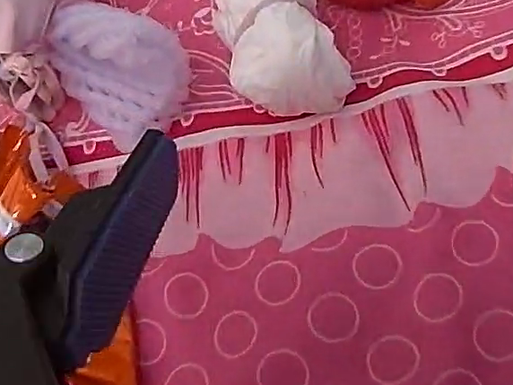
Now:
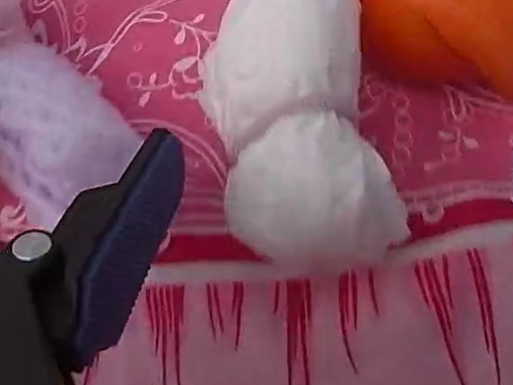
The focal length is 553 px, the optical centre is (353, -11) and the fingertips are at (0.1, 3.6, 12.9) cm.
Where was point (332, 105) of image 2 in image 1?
out of view
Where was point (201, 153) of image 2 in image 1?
[215, 65]
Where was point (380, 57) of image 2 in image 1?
out of view
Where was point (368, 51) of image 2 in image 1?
out of view
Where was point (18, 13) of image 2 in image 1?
out of view
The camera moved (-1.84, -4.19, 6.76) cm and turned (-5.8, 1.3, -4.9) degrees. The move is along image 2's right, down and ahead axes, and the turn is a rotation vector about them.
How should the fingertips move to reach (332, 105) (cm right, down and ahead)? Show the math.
Same point in image 1: out of view, so can't triangulate
Depth by eye ≈ 11.6 cm
Right of the camera = (x - centre x) * depth / focal length = (332 - 353) * 11.6 / 553 = -0.4 cm
Down from the camera = (y - centre y) * depth / focal length = (105 - (-11)) * 11.6 / 553 = 2.4 cm
Offset = (right, down, depth) - fingertips = (-0.4, 2.4, 11.6) - (0.1, 3.6, 12.9) = (-0.5, -1.2, -1.3) cm
Between the fingers? maybe
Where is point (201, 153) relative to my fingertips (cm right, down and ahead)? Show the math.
Same point in image 1: (215, 65)
Lens distortion: significant, but it mostly cancels in the depth
Corrected for the turn = (215, 65) rotated by (5.8, -1.3, 4.9) degrees = (199, -4)
Parallax in y = -4 - 153 = -157 px
Pixels from centre = -4 - (-11) = 7 px
Depth = (focal length * move down - pixels from centre * move ahead) / parallax = (553 * (-4.19) - 7 * 6.76) / (-157) = (-2317.07 - 47.32) / (-157) = -2364.39 / (-157) = 15.1 cm
Right of the camera ≈ -4.4 cm
Down from the camera ≈ 4.8 cm
Offset = (right, down, depth) - fingertips = (-4.4, 4.8, 15.1) - (0.1, 3.6, 12.9) = (-4.5, 1.2, 2.2) cm
Between the fingers? no
